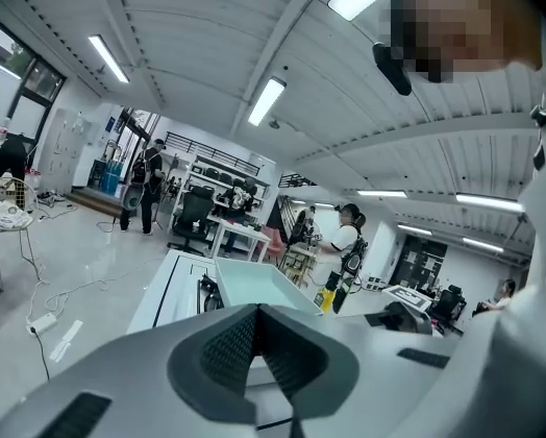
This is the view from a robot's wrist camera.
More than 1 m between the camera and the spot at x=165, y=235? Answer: Yes.
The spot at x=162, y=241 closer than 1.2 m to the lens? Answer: No.
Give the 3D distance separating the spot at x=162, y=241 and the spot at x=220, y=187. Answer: 1.67 m.
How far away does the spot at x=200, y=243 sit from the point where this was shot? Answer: 2.96 m.
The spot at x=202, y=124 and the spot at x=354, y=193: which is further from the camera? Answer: The spot at x=354, y=193.
